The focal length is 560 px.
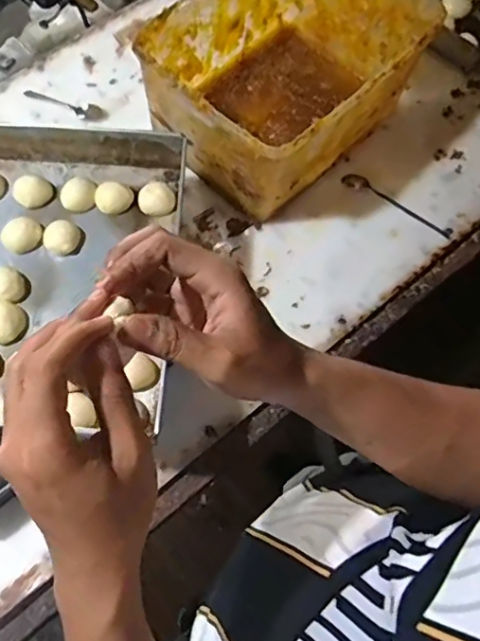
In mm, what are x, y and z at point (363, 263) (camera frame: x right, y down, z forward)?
(180, -86, 852)

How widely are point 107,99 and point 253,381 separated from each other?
2.527 ft

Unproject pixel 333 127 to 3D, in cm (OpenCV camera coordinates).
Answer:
(12.6, -26.5, 77.2)

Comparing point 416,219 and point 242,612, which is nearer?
point 242,612

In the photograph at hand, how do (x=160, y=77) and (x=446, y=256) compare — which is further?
(x=446, y=256)

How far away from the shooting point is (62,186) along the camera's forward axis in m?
0.77

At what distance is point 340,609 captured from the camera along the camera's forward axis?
0.36 m

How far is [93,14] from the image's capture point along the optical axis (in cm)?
226.9

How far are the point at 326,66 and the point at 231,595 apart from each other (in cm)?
83.0

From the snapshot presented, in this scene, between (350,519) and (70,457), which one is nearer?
(70,457)

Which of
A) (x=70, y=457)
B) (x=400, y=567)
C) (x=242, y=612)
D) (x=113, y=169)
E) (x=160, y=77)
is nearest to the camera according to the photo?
(x=70, y=457)

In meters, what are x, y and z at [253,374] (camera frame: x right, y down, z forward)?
(0.007, 0.032, 0.338)

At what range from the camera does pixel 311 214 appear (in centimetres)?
88.5

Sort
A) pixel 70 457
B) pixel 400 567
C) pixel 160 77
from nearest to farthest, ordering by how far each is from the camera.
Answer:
pixel 70 457
pixel 400 567
pixel 160 77

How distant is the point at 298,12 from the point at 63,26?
1745mm

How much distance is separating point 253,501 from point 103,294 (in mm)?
1358

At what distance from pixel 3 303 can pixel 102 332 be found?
17.19 inches

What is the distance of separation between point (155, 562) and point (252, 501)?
30.6 centimetres

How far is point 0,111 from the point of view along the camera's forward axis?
91.7 centimetres

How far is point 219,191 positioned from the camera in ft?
2.83

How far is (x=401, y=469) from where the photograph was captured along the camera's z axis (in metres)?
0.44

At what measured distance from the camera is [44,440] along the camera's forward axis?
0.27 m

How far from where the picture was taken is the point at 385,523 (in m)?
0.43
